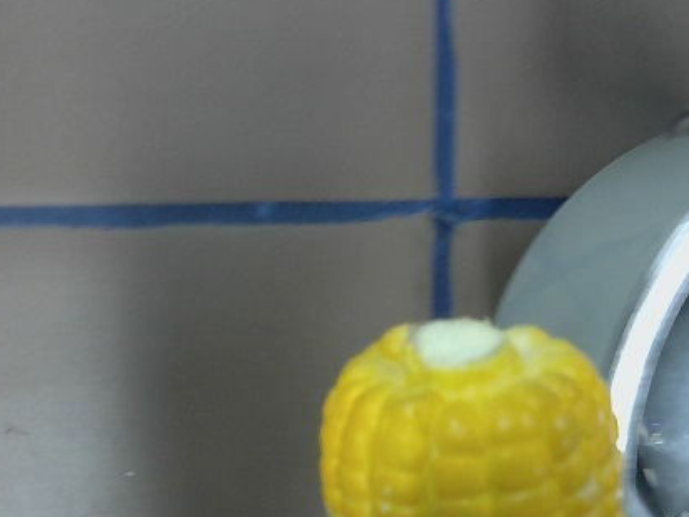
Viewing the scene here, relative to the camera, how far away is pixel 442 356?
0.122 meters

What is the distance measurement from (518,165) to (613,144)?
0.047 metres

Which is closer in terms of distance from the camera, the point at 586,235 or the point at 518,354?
the point at 518,354

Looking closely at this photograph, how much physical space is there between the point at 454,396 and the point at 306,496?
24.1cm

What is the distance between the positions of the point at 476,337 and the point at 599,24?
274 millimetres

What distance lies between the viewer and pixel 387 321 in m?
0.343

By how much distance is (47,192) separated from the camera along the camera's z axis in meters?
0.331

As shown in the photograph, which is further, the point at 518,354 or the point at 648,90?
the point at 648,90

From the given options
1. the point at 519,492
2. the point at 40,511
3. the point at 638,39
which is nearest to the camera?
the point at 519,492

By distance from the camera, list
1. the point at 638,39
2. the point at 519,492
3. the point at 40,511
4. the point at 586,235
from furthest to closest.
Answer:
the point at 638,39, the point at 40,511, the point at 586,235, the point at 519,492

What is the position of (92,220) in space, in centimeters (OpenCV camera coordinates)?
(-10.4, -1.5, 33.2)

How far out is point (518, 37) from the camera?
13.75 inches

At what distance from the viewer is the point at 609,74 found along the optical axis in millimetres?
353

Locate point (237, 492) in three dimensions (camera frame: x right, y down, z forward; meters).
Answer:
(-0.046, 0.102, 0.336)

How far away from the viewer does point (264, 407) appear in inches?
13.29

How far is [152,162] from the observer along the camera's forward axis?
1.098 ft

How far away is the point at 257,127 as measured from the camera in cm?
33.9

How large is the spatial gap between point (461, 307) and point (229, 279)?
10.3 centimetres

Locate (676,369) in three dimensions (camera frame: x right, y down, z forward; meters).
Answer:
(0.143, 0.048, 0.321)

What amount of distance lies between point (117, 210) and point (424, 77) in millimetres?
143

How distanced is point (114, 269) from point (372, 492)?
0.241m

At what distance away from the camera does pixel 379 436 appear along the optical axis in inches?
4.58

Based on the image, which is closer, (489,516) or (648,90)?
(489,516)
